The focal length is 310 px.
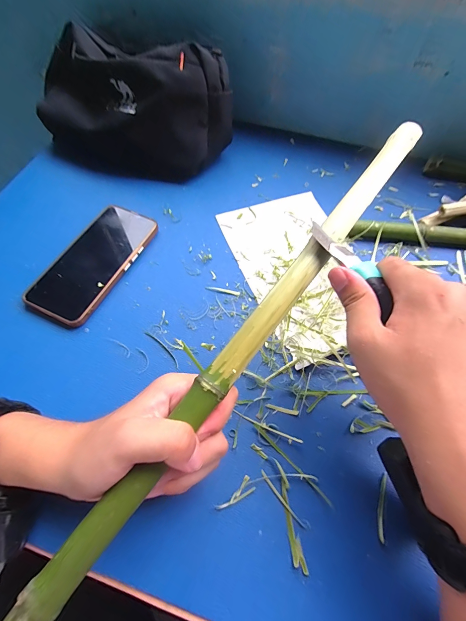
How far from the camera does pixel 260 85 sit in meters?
0.464

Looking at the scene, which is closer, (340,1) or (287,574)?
(287,574)

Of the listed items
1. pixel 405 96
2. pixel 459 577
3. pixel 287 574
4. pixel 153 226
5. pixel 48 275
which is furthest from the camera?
pixel 405 96

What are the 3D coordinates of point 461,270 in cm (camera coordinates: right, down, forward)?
(27.8, -4.8, 37.1)

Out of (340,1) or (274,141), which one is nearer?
(340,1)

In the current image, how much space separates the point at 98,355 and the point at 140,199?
0.237 m

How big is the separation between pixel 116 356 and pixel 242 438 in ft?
0.481

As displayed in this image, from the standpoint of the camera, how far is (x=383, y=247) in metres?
0.385

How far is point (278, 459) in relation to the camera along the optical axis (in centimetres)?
26.1

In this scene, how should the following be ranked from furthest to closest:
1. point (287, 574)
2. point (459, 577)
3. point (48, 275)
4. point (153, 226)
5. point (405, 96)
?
point (405, 96) → point (153, 226) → point (48, 275) → point (287, 574) → point (459, 577)

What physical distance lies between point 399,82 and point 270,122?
18.6cm

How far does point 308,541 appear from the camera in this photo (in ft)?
0.770

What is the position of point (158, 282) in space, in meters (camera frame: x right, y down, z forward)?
(-0.086, -0.032, 0.351)

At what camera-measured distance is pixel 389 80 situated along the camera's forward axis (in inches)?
16.41

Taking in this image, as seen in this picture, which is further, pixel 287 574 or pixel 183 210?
pixel 183 210

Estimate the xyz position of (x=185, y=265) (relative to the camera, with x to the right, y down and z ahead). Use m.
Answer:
(-0.056, -0.053, 0.362)

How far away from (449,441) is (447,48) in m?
0.468

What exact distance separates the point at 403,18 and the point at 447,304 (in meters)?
0.393

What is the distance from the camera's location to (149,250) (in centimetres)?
37.3

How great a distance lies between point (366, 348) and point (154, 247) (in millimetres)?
278

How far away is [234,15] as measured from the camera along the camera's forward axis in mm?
408

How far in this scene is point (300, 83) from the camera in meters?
0.450

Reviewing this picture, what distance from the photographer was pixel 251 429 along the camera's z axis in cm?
27.3
